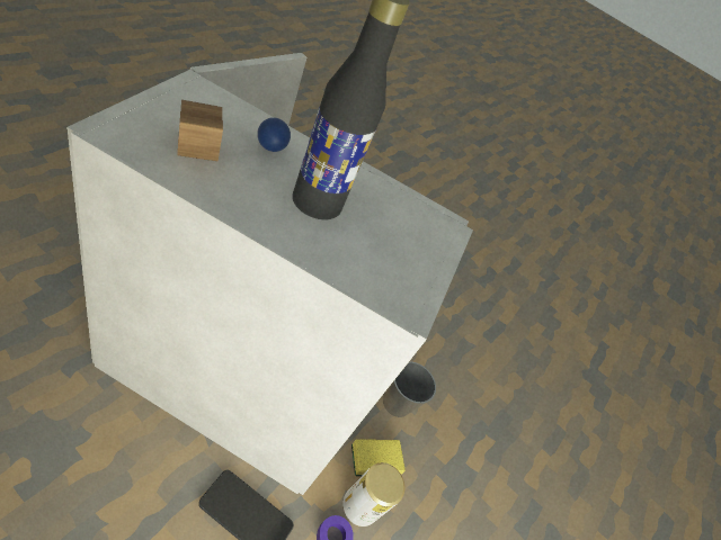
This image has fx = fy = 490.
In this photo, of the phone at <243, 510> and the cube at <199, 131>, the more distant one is the phone.
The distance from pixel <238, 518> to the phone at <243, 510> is 1.4 centimetres.
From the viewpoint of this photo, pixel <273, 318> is 56.0 centimetres away.
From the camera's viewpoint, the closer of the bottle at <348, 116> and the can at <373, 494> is the bottle.
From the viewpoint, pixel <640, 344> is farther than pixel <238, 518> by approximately 63.8 centimetres.
